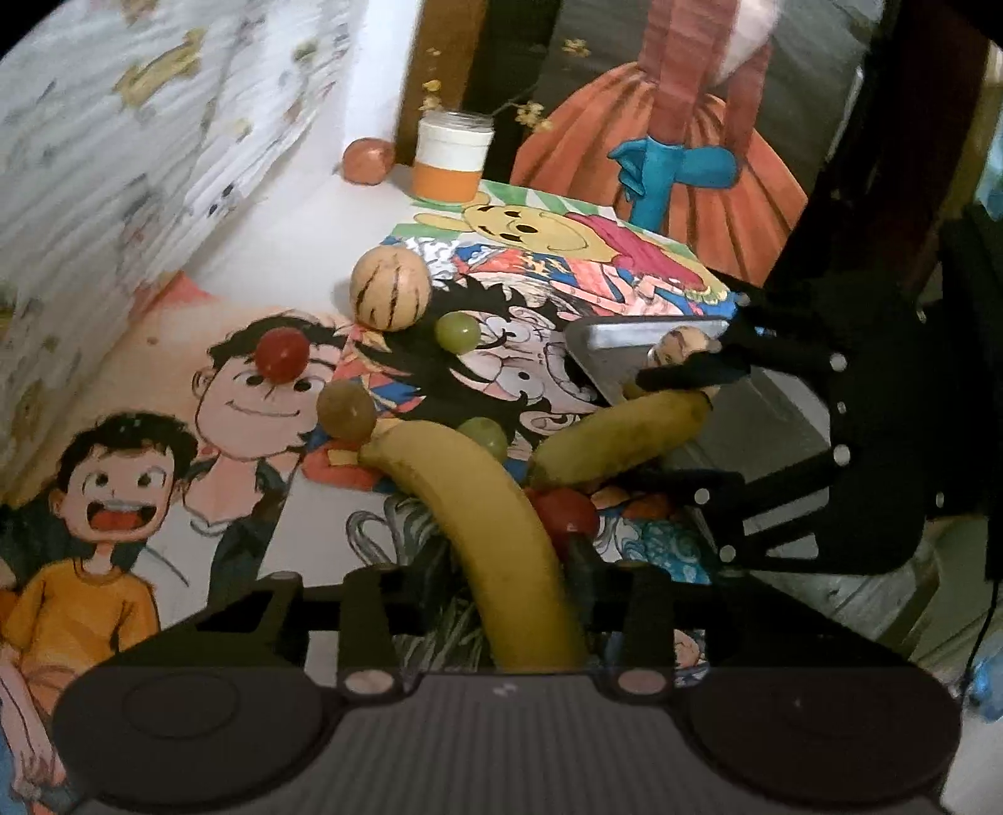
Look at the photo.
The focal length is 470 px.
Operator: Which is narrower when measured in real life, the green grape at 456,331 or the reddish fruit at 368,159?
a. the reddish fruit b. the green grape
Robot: b
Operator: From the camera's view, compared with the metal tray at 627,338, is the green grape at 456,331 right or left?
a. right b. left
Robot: b
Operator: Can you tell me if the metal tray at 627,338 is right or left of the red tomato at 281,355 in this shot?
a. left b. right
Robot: b
